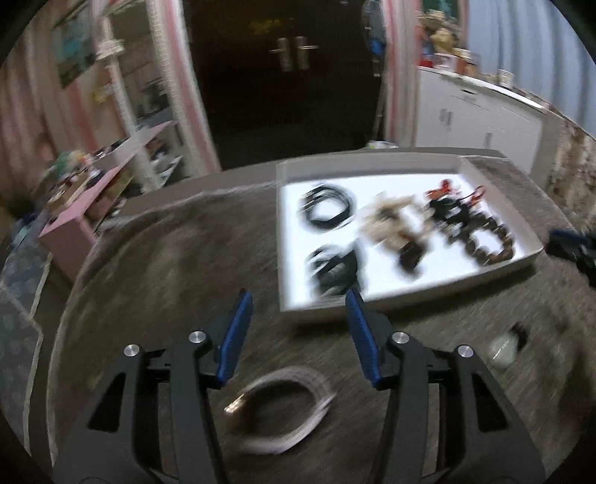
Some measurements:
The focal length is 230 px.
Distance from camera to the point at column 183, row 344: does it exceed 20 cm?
nope
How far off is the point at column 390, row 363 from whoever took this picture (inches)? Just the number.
2.5
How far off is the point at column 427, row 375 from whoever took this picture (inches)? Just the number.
2.1
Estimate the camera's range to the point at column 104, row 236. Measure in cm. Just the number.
31.1
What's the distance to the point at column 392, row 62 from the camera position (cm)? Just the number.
125.5
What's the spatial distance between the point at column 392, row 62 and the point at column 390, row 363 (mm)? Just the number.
1944
